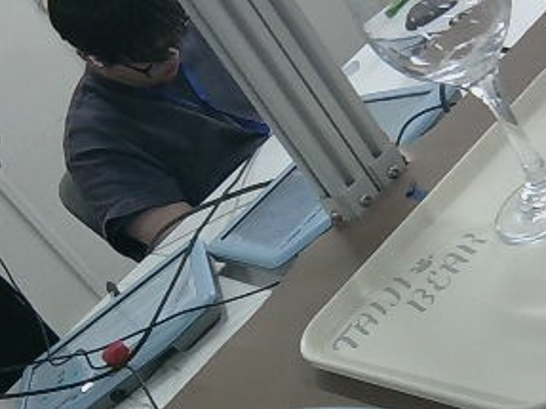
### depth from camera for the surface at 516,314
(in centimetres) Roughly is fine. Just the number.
44

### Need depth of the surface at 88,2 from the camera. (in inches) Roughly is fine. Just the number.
57

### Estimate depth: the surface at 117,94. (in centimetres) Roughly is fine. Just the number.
159

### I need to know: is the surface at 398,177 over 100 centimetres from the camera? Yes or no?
no

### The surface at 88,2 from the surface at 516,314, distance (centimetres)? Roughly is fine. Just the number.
116

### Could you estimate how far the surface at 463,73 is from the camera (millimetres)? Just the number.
463

